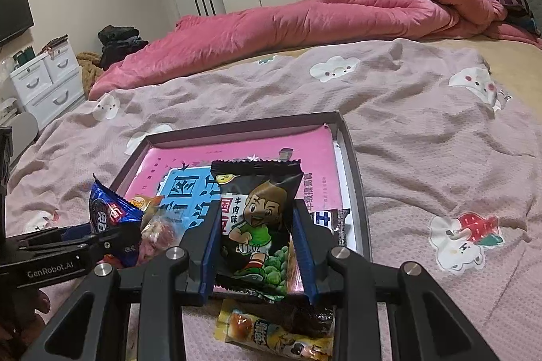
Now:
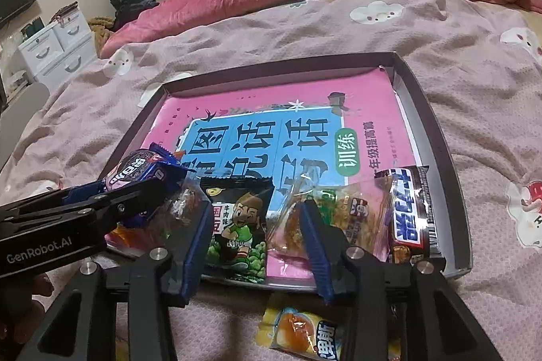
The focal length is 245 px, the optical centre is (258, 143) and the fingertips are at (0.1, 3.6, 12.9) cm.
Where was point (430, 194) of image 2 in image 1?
[344, 231]
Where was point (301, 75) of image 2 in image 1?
[258, 133]
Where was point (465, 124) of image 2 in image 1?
[392, 170]
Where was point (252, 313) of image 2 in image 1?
[212, 315]
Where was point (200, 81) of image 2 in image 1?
[177, 135]
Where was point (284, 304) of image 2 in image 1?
[233, 307]
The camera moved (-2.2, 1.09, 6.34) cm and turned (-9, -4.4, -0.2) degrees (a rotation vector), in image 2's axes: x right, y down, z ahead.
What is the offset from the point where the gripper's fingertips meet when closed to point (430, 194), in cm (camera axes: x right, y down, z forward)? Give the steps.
Match in image 1: (344, 231)
Lens distortion: too large to triangulate
Depth ~ 12.3 cm
Right of the camera ~ 10.7 cm
Down from the camera ~ 3.2 cm
From the fingertips = (right, down, depth) - fingertips = (10.7, 3.2, 12.3) - (0.1, 3.6, 12.9) = (10.6, -0.4, -0.6) cm
Between the fingers? no
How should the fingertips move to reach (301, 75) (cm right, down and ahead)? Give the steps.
Match in image 1: (258, 133)
Lens distortion: small
Corrected for the turn = (258, 133) rotated by (9, 4.4, 0.2) degrees = (277, 94)
Parallax in x = 277 - 301 = -24 px
Pixels from centre = 277 - 258 = 19 px
Depth = (focal length * move right - pixels from centre * move ahead) / parallax = (245 * (-2.2) - 19 * 6.34) / (-24) = (-539 - 120.46) / (-24) = -659.46 / (-24) = 27.5 cm
Right of the camera ~ 4.9 cm
Down from the camera ~ -7.9 cm
From the fingertips = (right, down, depth) - fingertips = (4.9, -7.9, 27.5) - (0.1, 3.6, 12.9) = (4.8, -11.5, 14.6) cm
Between the fingers? no
